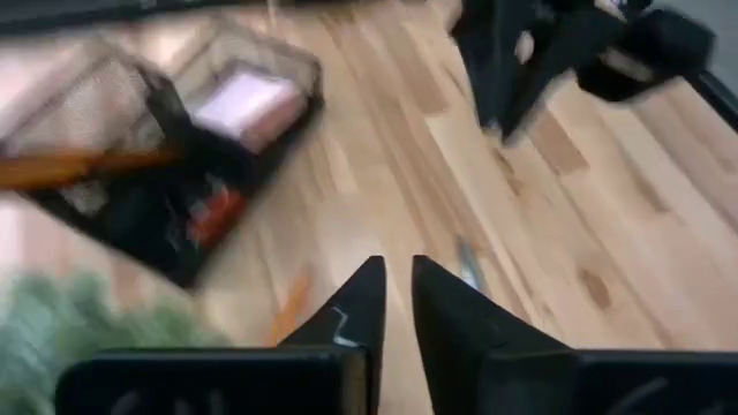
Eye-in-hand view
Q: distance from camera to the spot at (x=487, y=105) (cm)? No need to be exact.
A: Roughly 19 cm.
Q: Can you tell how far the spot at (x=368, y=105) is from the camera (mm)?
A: Close to 364 mm.
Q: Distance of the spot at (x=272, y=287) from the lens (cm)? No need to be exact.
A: 28 cm from the camera.
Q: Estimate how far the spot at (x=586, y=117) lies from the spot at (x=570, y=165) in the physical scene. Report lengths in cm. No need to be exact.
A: Roughly 7 cm in a straight line.
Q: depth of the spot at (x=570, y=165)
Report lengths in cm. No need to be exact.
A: That's 35 cm.
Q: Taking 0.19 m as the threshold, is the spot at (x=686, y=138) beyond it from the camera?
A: Yes.
